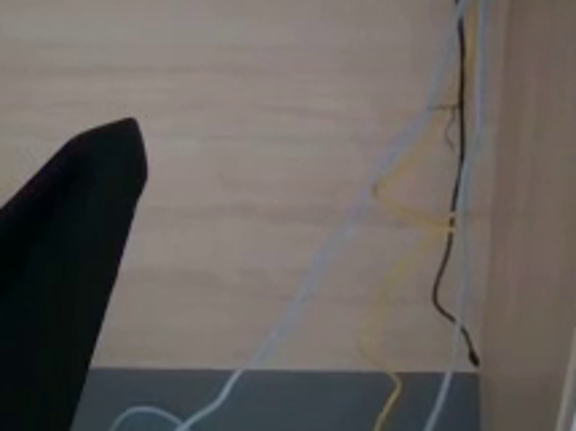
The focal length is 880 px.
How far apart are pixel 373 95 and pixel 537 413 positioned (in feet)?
1.390

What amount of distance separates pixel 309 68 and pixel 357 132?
8.8 cm

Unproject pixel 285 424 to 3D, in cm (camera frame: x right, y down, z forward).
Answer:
(0.2, 25.6, 111.3)

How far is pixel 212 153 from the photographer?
92.6 centimetres

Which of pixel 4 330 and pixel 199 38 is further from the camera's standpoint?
pixel 199 38

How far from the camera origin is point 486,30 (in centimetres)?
73.7

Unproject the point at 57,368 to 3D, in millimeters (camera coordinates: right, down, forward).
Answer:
(-25, 17, 105)

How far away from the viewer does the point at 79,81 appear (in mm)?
881

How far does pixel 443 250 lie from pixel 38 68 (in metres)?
0.455

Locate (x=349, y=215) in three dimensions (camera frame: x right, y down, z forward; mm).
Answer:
(70, -1, 961)

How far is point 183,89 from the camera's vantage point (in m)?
0.870

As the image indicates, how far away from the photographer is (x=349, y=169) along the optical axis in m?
0.915

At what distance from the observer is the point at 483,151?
0.816 meters

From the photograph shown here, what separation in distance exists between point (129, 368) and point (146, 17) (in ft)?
1.816

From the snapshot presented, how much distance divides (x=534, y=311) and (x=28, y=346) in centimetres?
44.0

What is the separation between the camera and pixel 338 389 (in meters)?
1.125

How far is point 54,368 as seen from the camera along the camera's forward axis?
104 mm

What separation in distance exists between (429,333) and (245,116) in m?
0.388

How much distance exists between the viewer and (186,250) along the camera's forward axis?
103.5 cm
